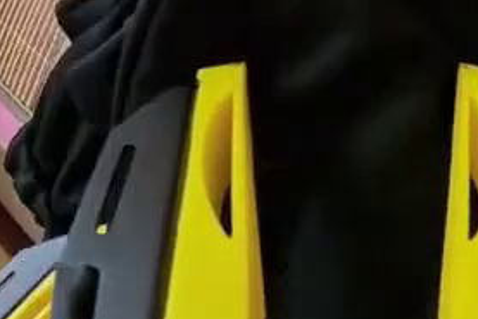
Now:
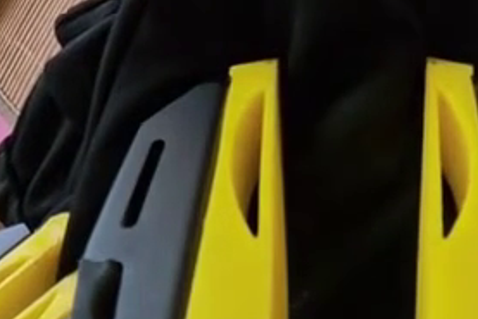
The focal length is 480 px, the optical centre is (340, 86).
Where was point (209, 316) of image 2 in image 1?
moved
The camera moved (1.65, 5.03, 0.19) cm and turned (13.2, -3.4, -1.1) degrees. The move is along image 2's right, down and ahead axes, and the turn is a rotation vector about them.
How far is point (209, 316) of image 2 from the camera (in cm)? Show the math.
In image 1: it moved, so can't triangulate
Estimated depth: about 6.5 cm
